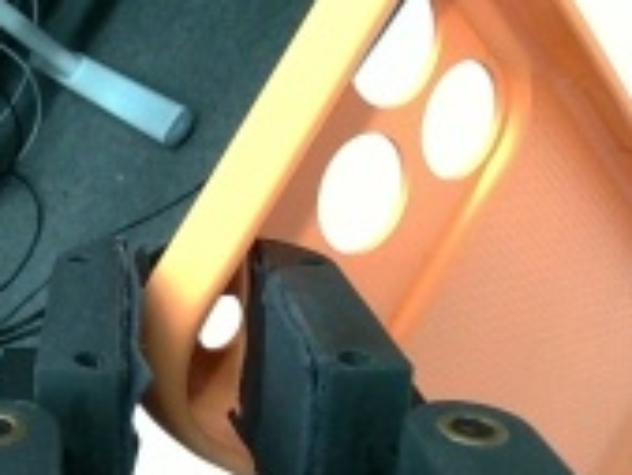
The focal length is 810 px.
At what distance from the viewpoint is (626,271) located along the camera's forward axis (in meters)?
0.15

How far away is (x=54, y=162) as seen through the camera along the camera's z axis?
1.48m

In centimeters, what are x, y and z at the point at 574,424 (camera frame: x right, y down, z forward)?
(5.0, 3.7, 17.2)

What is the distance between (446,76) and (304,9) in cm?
123.0

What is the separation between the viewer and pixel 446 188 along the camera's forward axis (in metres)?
0.12

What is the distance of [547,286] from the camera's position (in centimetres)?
14.2

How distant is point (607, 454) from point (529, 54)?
10.3 cm

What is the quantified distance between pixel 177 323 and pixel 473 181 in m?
0.05

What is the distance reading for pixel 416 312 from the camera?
0.412 ft

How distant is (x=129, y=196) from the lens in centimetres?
133.0

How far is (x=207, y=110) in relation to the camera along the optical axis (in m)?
1.31

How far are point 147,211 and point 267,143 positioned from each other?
122.6cm

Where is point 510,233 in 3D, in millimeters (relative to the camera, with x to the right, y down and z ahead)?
(28, 0, 129)

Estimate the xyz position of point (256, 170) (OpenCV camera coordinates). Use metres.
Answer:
(-0.007, -0.007, 0.092)

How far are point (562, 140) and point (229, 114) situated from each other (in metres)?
1.19

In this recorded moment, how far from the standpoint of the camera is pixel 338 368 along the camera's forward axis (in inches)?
2.96

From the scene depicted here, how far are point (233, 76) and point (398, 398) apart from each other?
4.186 feet

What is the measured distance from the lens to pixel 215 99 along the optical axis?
1315 millimetres
